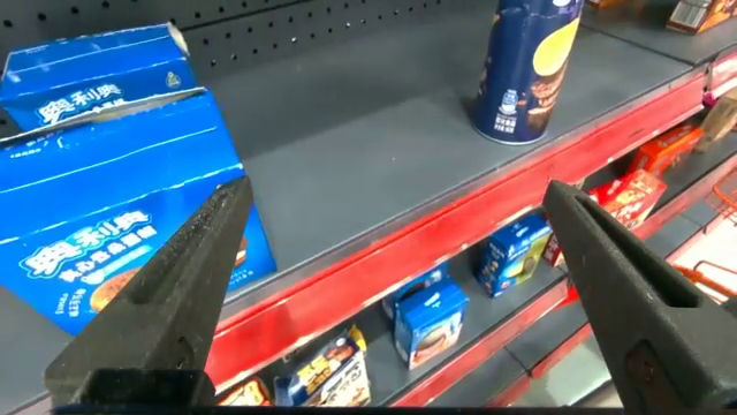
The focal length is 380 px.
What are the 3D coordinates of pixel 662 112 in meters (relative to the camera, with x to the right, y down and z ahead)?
(0.304, -0.104, 0.388)

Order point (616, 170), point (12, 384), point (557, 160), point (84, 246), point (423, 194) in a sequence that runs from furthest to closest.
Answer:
point (616, 170) > point (557, 160) > point (423, 194) > point (12, 384) > point (84, 246)

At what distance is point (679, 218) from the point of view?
125.6 centimetres

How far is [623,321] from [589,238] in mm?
24

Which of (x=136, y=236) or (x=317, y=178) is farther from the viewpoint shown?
(x=317, y=178)

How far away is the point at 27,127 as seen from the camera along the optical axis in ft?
0.777

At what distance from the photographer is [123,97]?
9.90 inches

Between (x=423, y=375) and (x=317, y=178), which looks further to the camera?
(x=423, y=375)

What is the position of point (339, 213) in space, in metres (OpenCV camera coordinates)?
(-0.022, 0.001, 0.266)

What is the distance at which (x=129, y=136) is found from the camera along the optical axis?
18.4 centimetres

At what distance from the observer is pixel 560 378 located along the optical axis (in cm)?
104.6

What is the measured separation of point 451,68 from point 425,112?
3.88 inches

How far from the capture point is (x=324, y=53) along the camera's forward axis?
0.452 meters

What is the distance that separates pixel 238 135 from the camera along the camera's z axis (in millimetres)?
340

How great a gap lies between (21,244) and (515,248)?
1.921 ft

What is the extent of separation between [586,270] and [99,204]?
18.3 cm

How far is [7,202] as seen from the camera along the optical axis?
157mm

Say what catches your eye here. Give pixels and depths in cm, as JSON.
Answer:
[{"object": "blue cookie box", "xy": [104, 219], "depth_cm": 15.8}]
